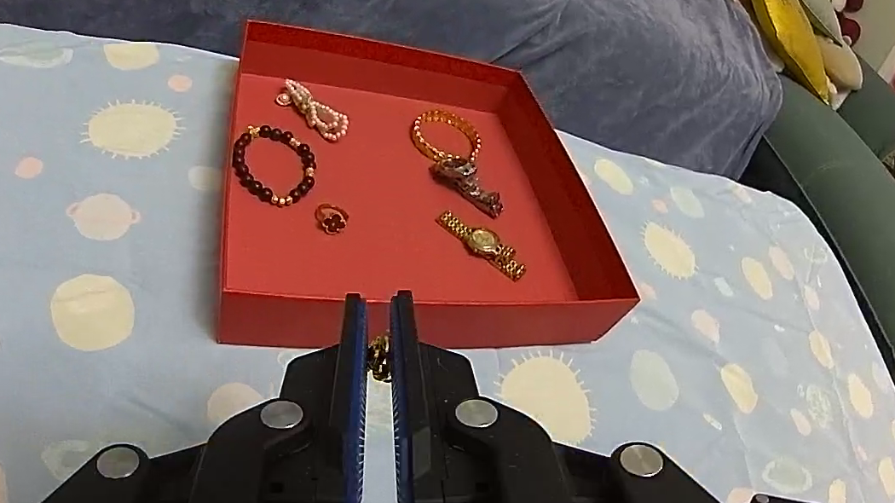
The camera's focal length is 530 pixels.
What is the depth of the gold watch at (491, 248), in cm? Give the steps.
True span ≈ 6.8 cm
Opposite edges: (441, 215), (524, 270)
Apparent span = √((524 − 441)² + (270 − 215)²) = 100 px
Depth = focal length × true span / apparent span = 530 × 6.8 / 100 = 36.0 cm
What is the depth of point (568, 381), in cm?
29.3
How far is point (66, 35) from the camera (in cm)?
37.3
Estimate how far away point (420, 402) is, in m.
0.082
